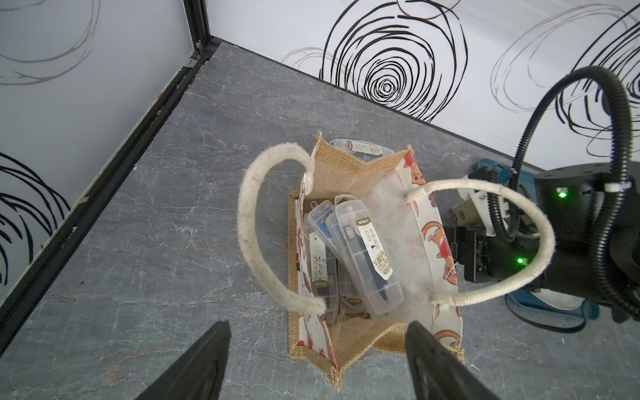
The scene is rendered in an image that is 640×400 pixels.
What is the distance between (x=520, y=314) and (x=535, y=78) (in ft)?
1.441

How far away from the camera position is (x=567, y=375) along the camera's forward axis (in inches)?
14.67

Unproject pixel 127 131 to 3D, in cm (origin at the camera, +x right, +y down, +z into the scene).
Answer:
(-33.2, -11.6, 39.0)

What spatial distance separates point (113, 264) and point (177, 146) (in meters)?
0.179

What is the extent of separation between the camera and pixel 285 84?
478mm

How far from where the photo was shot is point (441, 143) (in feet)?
1.736

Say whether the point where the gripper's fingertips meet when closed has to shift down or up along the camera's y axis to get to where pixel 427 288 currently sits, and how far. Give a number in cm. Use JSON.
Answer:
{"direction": "down", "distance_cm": 4.2}

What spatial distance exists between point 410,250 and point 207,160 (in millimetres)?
330

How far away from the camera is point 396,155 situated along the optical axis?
10.77 inches

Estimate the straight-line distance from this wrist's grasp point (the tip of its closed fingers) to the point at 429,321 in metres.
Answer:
0.191

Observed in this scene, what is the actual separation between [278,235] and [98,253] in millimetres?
222

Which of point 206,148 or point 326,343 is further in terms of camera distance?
point 206,148

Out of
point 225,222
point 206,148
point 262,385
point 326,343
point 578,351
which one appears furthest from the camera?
point 578,351

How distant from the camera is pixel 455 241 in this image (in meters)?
0.303

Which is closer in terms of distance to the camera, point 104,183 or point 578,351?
point 104,183

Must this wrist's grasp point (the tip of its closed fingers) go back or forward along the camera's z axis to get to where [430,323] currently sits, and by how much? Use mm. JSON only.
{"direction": "forward", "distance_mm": 135}

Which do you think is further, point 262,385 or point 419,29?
point 419,29

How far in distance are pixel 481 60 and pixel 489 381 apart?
54.4cm

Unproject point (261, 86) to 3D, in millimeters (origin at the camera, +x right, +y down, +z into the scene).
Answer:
(-116, -223, 458)

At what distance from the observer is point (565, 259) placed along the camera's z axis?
22.7 centimetres

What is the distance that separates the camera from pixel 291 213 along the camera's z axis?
1.191 feet

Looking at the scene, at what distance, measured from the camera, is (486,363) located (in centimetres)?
34.6

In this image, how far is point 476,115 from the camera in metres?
0.546

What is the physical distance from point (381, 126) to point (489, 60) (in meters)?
0.241

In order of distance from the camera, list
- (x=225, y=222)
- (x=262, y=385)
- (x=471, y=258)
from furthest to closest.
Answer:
(x=225, y=222)
(x=471, y=258)
(x=262, y=385)

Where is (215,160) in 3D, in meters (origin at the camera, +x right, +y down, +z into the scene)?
(-0.168, -0.064, 0.366)

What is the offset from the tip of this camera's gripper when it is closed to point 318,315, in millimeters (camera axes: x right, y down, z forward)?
(1, 29, 72)
